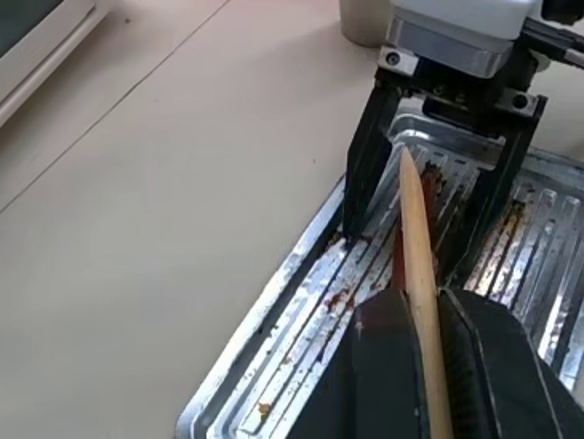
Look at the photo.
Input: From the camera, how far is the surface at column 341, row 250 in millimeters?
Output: 301 millimeters
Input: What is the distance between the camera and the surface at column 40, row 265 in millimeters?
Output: 317 millimeters
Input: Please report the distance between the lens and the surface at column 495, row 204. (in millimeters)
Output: 277 millimeters
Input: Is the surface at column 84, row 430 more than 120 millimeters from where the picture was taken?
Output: Yes
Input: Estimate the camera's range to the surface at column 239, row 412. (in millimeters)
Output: 251 millimeters
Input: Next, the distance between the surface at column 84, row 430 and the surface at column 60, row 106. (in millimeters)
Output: 210 millimeters
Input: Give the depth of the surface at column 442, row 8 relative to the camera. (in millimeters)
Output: 238 millimeters
